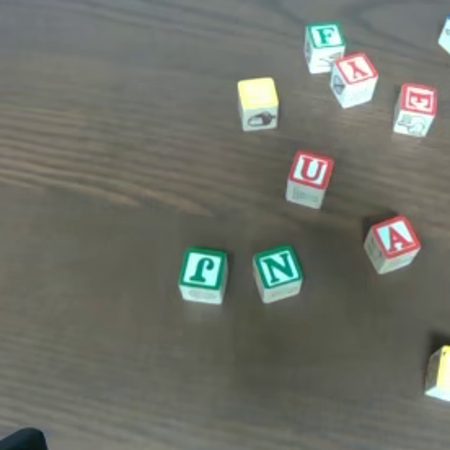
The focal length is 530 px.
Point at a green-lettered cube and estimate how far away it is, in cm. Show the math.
Position in the image: (206, 263)
Opposite edges: (200, 302), (207, 250)
Apparent size = √((207 − 200)² + (302 − 250)²) = 52 px
Actual size ≈ 3.8 cm
Depth = focal length × actual size ÷ apparent size = 530 × 3.8 ÷ 52 = 38.7 cm
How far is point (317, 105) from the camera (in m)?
0.48
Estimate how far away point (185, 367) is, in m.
0.38
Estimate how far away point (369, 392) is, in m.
0.38
